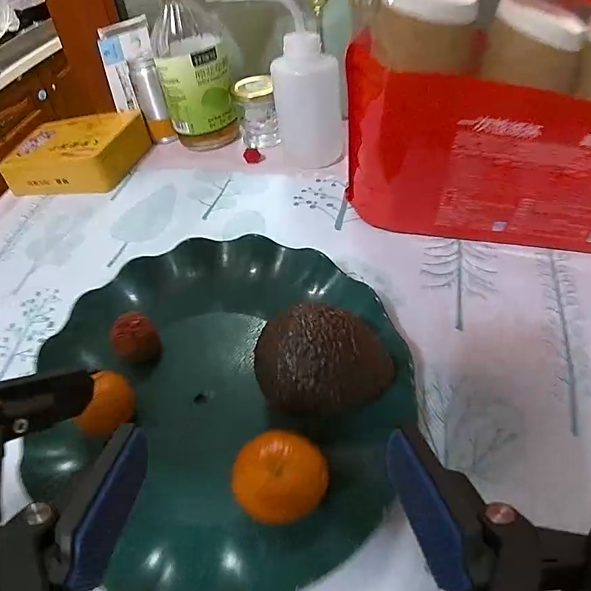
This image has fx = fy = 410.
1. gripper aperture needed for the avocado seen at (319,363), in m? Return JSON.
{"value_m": 0.070}
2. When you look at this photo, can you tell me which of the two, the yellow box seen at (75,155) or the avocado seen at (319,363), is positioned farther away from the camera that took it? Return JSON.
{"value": "yellow box"}
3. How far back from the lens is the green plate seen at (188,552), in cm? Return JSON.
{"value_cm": 19.0}
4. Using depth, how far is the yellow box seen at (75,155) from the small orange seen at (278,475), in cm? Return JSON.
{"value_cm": 38.0}
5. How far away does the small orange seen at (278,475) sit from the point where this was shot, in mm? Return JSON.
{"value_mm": 180}
